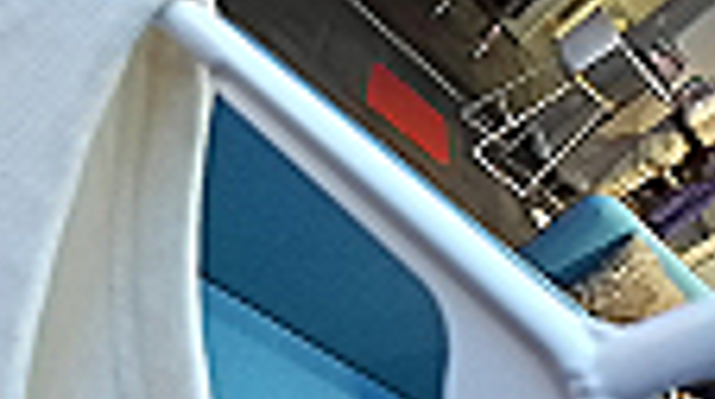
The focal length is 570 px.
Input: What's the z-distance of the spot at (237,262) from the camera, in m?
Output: roughly 0.919m
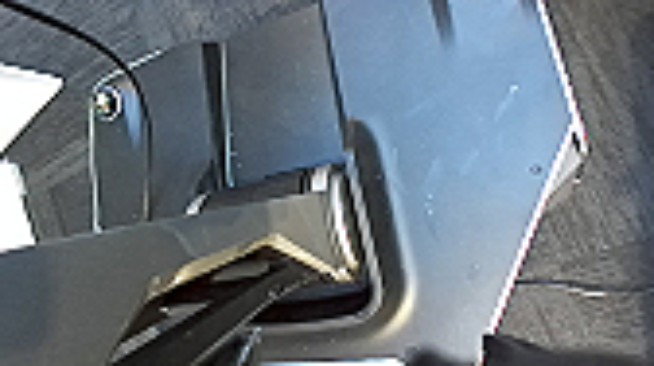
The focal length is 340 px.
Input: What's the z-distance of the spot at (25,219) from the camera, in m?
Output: roughly 0.975m
